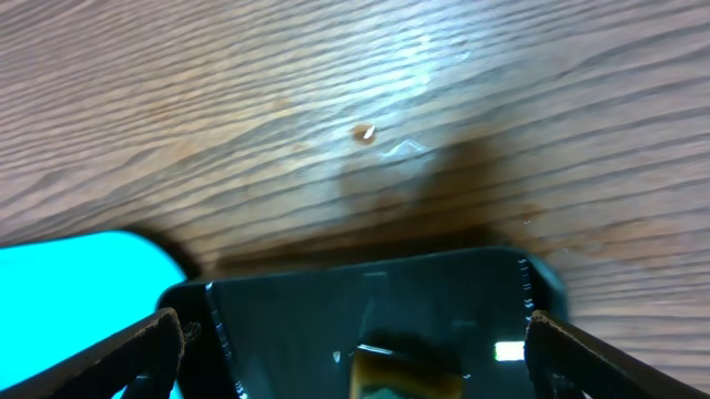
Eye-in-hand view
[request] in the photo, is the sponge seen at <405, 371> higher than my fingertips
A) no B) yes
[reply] A
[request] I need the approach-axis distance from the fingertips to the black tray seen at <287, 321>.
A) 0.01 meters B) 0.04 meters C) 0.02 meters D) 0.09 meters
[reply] D
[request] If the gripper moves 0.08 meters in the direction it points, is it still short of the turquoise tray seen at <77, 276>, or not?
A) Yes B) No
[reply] A
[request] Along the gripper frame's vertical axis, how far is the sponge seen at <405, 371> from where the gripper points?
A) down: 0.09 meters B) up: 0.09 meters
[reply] A
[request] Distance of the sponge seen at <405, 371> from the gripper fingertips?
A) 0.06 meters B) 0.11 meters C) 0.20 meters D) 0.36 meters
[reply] B
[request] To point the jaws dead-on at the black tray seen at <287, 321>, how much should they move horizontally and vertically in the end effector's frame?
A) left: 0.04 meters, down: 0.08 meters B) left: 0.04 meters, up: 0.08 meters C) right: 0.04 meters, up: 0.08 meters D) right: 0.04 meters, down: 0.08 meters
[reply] A
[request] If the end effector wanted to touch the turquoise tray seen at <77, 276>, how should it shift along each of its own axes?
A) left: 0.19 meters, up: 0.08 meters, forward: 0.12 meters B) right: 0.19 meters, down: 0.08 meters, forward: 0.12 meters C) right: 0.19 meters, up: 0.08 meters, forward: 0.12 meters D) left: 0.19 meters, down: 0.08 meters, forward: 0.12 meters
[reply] D
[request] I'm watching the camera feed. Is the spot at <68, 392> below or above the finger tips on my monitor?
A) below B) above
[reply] A
